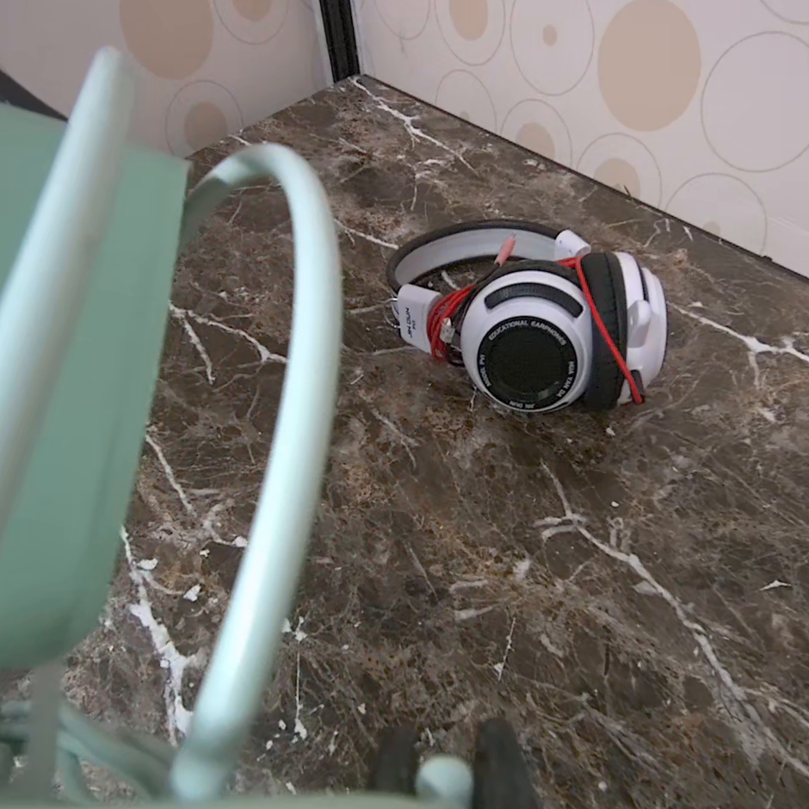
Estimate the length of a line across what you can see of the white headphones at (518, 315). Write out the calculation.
Real size ≈ 18.9 cm
Edges: (393, 307), (666, 326)
Size in pixels = √((666 - 393)² + (326 - 307)²) = 274 px
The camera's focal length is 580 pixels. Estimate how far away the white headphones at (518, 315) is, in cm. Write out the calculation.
Depth = focal length × real size / size in pixels = 580 × 18.9 / 274 = 40.0 cm
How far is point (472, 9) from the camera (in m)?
0.637
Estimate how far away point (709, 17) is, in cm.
48.3
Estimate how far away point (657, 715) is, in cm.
31.0
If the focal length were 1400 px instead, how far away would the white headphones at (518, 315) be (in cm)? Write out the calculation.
Depth = focal length × real size / size in pixels = 1400 × 18.9 / 274 = 96.6 cm
